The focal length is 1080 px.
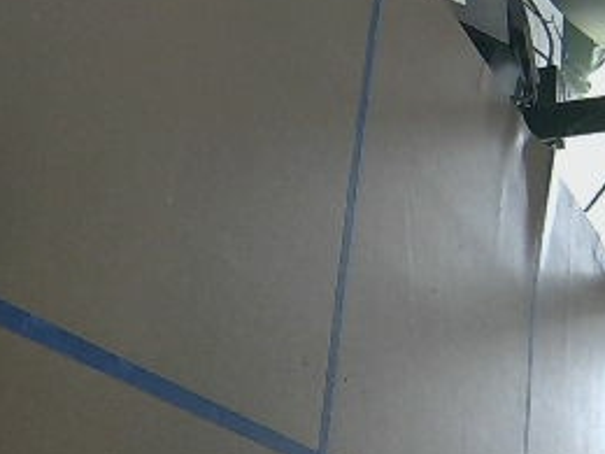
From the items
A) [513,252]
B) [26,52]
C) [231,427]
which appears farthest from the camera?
[513,252]

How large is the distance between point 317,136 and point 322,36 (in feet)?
0.215

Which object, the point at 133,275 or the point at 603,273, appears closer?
the point at 133,275

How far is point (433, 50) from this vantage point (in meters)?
0.858

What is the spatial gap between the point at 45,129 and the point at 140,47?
0.085 meters

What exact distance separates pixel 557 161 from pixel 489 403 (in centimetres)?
33.2

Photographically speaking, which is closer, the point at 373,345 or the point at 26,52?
the point at 26,52

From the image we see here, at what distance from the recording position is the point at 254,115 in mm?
605

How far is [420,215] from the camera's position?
813 millimetres

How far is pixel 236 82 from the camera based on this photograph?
0.589 meters

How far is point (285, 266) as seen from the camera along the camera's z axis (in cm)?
62.4

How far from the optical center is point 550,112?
4.108 ft

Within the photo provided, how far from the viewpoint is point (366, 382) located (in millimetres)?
714

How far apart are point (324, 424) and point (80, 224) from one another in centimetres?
25.4

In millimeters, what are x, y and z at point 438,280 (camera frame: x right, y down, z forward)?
(102, 41, 839)

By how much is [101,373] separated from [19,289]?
0.063 metres

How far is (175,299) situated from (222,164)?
0.281 feet

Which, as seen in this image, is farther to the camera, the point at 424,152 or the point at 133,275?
the point at 424,152

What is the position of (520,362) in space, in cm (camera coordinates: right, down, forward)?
(19.4, 12.2, 100.0)

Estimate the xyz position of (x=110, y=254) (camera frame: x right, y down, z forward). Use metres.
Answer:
(-0.086, 0.013, 0.481)

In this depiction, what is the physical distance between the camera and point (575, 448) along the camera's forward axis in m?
1.146

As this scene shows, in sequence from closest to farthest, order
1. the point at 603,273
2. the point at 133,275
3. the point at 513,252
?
1. the point at 133,275
2. the point at 513,252
3. the point at 603,273

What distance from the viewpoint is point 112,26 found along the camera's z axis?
0.493 meters
